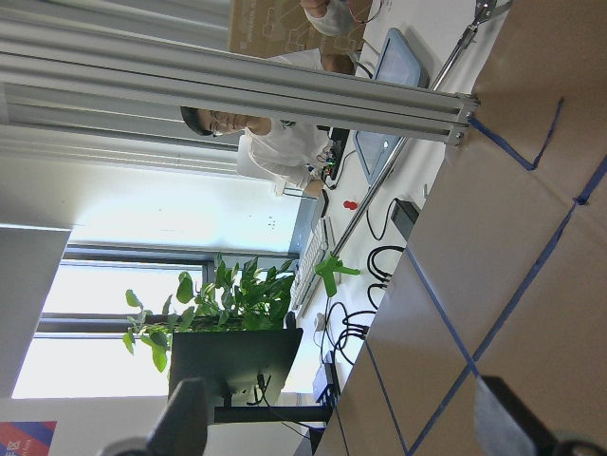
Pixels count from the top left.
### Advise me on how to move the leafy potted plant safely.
Support it from its base with both hands and avoid pulling on the leaves.

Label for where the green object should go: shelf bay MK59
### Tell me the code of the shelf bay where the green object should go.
The green object should go in shelf bay MK59.

### As seen in the photo, which lies farther from the camera: pixel column 529, row 435 or pixel column 518, row 346?
pixel column 518, row 346

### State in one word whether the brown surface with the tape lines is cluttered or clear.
Clear

### What depth does the camera see pixel column 329, row 178 at (inches)?
about 62.6 inches

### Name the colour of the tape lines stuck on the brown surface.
Dark blue

### The person seen at column 285, row 143 further away than pixel column 511, row 161? Write 1 for yes and 0 for no.
1

